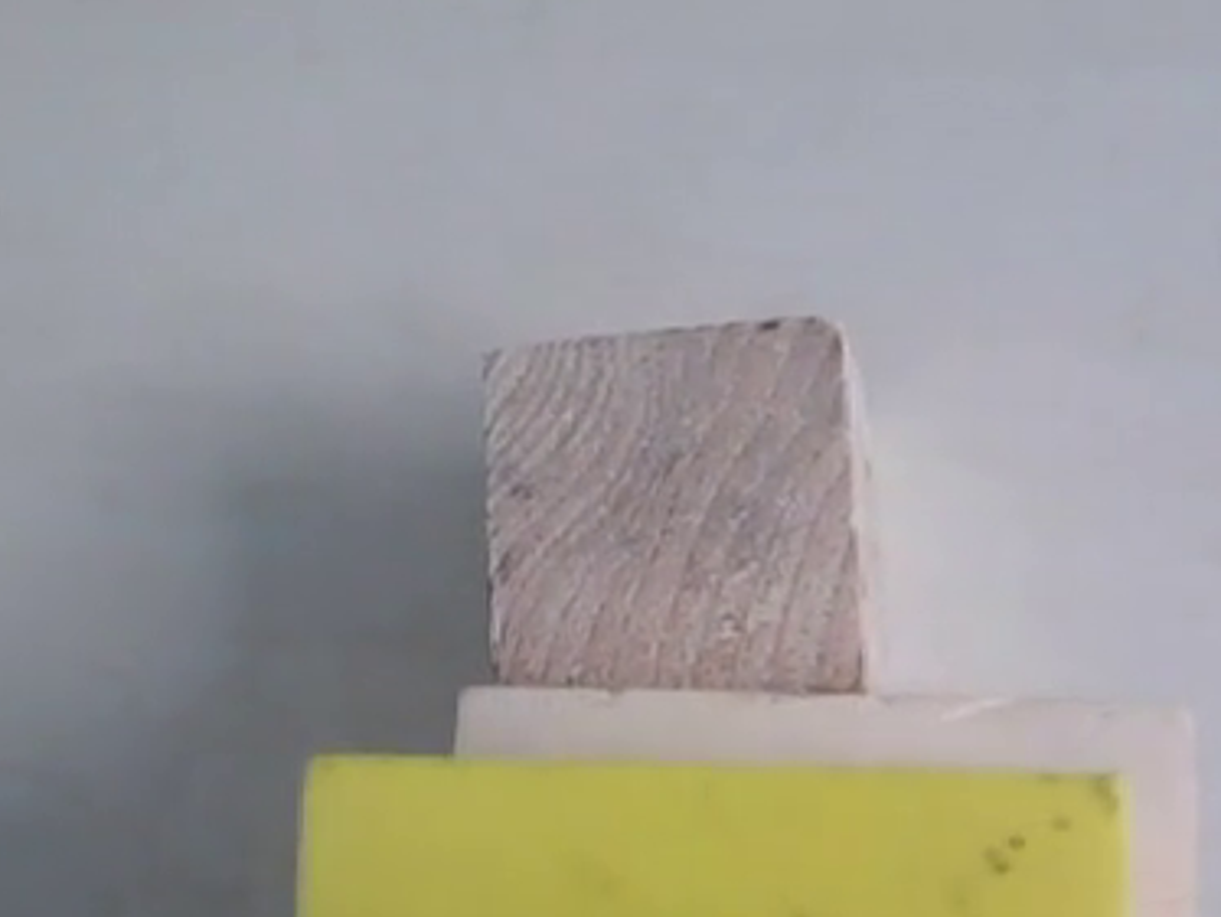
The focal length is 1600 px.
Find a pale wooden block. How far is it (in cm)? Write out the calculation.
Position in the image: (670, 468)
Opposite edges: (487, 514), (859, 503)
Size in pixels = √((859 - 487)² + (514 - 503)²) = 372 px
True size ≈ 5.1 cm
Distance = focal length · true size / size in pixels = 1600 · 5.1 / 372 = 21.9 cm
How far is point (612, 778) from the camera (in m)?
0.118
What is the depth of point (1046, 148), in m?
0.260
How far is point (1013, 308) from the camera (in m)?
0.258
